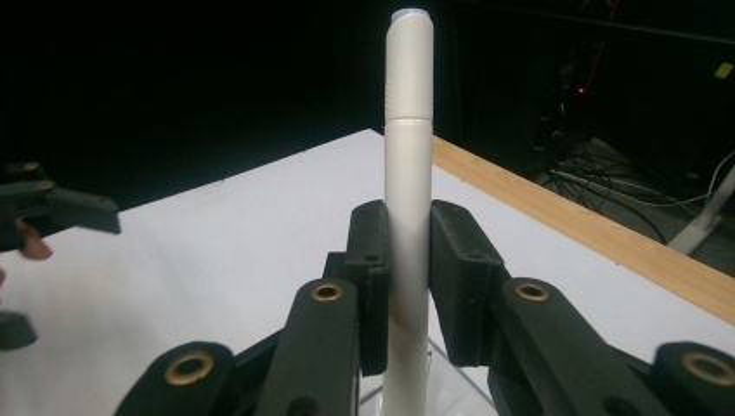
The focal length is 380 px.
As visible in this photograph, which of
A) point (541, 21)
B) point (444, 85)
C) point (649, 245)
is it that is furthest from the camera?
point (444, 85)

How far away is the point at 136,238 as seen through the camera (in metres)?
0.40

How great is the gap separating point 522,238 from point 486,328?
1.187ft

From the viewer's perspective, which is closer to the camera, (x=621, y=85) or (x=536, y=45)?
(x=536, y=45)

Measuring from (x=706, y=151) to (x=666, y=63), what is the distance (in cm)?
36.8

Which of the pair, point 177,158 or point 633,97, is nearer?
point 177,158

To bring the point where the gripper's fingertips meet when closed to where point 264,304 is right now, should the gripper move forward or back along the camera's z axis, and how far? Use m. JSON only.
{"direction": "forward", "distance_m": 0.221}

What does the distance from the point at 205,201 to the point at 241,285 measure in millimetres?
155

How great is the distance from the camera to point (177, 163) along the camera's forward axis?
61.3 centimetres

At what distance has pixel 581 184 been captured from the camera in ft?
5.81

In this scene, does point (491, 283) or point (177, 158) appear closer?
point (491, 283)

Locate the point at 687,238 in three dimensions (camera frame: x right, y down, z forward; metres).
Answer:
(1.208, 0.116, 1.411)

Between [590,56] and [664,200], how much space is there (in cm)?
73.1

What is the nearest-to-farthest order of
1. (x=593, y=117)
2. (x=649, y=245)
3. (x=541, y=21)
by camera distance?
(x=649, y=245) → (x=541, y=21) → (x=593, y=117)

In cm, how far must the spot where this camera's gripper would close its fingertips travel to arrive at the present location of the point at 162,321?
28.8

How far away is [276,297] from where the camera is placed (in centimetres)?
34.0

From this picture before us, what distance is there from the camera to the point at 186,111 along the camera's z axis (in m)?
0.60

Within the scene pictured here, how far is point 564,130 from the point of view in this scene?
1846 millimetres

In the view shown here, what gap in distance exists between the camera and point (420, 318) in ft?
0.32

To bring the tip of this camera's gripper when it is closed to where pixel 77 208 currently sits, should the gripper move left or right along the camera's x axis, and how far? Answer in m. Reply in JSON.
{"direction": "left", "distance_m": 0.189}

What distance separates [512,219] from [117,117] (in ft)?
1.82

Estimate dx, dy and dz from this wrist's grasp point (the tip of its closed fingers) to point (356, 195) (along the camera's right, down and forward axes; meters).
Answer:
(-0.022, -0.022, 0.361)

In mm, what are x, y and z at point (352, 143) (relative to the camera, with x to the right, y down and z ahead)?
(-22, -101, 591)

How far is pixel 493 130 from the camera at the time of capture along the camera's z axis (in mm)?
1723

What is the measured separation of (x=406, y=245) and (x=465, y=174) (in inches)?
18.72

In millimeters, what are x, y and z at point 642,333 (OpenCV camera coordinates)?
(229, 105, 311)

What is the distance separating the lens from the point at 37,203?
228 mm
